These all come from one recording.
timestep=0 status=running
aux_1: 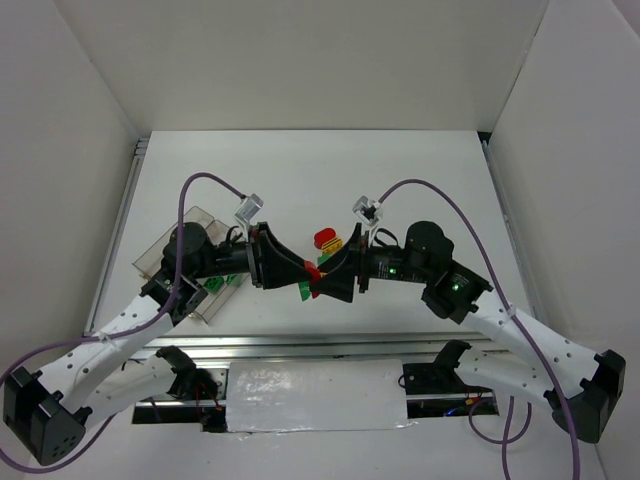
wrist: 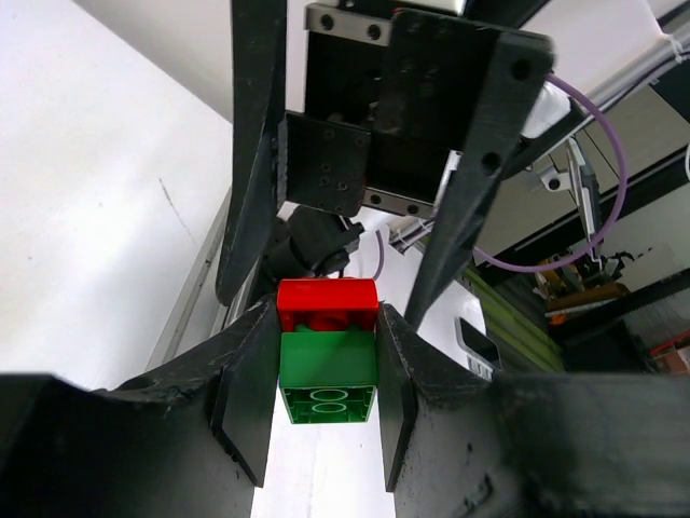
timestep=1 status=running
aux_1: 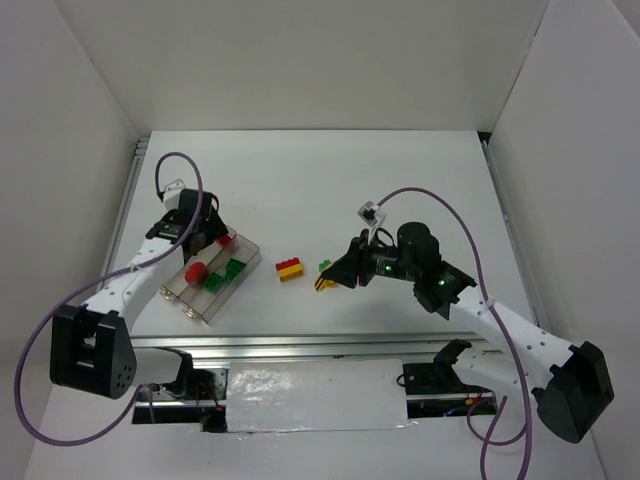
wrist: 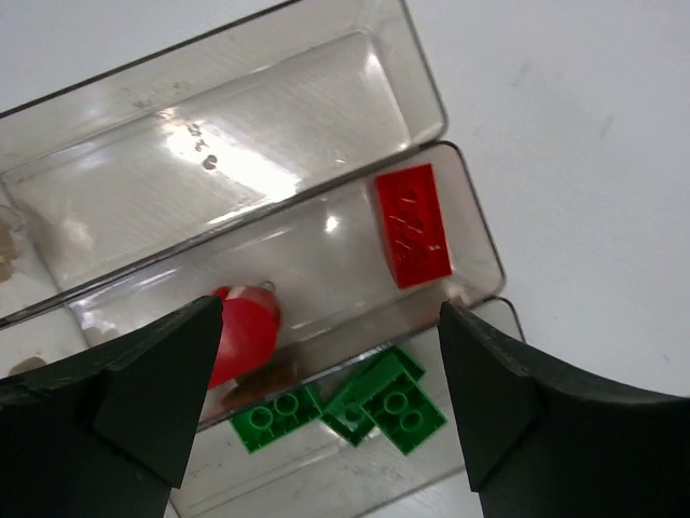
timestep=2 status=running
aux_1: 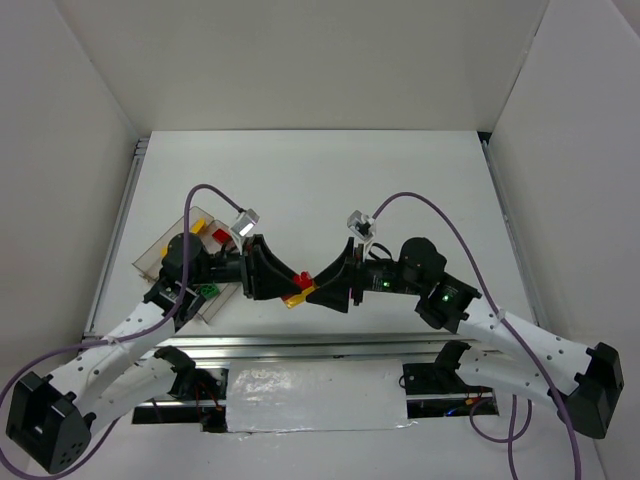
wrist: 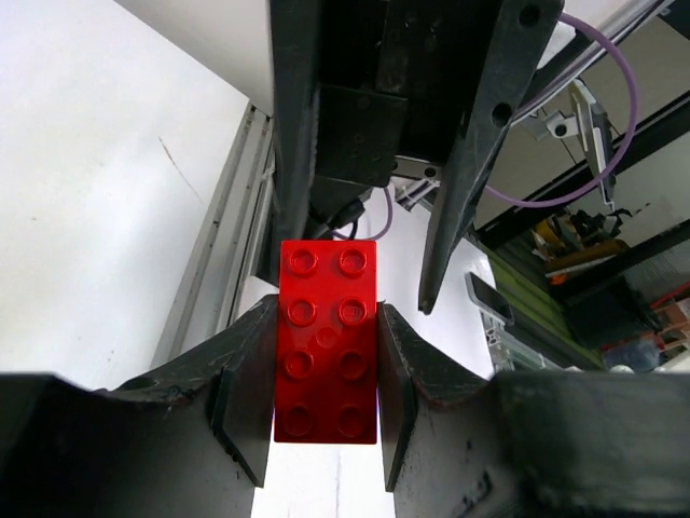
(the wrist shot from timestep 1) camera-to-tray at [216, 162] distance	0.240m.
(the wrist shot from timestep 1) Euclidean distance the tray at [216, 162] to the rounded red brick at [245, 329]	0.097m.
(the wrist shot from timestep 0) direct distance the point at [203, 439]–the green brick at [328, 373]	0.068m.
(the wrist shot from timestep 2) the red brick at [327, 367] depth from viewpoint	0.130m.
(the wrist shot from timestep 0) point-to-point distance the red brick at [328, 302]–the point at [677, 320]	4.566m.
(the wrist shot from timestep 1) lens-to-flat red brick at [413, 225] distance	0.233m.
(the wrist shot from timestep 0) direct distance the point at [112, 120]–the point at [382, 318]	0.544m.
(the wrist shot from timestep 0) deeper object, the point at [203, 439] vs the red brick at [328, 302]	The red brick at [328, 302].
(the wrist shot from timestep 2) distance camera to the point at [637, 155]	3.031m.
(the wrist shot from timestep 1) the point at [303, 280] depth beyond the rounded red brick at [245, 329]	0.037m.
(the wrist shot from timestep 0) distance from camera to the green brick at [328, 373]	0.133m.
